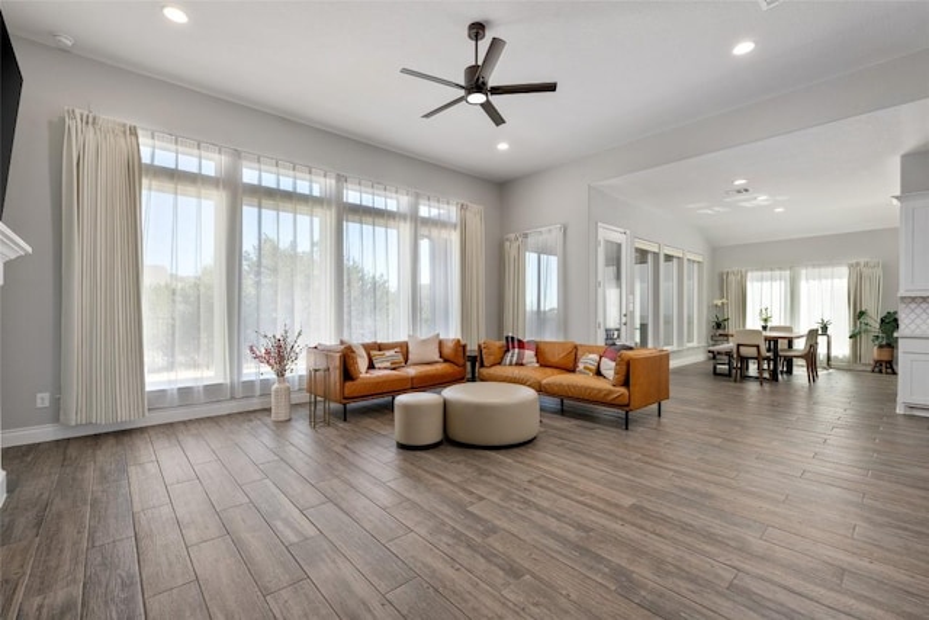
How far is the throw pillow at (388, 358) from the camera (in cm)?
499.2
